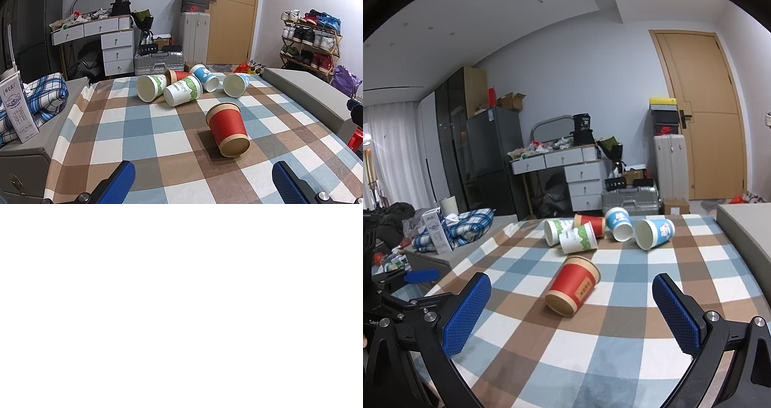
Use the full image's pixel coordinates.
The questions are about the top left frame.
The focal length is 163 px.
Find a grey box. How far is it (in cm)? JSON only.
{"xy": [309, 95], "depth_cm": 46.1}
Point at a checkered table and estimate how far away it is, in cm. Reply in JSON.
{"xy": [151, 137], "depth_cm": 30.4}
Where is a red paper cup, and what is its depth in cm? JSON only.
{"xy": [228, 128], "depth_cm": 26.5}
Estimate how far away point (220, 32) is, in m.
2.076
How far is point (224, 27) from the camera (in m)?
2.050
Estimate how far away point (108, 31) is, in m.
1.244
